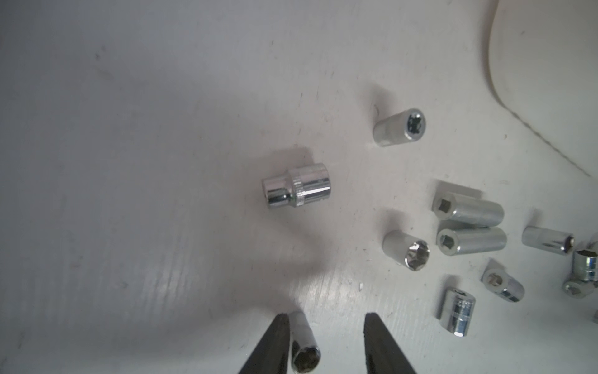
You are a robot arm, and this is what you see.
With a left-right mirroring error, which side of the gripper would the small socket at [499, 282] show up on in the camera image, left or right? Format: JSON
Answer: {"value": "left"}
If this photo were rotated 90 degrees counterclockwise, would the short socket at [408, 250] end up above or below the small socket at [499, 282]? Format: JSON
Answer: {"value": "below"}
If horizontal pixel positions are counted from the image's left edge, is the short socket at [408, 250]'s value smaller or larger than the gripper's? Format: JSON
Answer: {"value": "larger"}
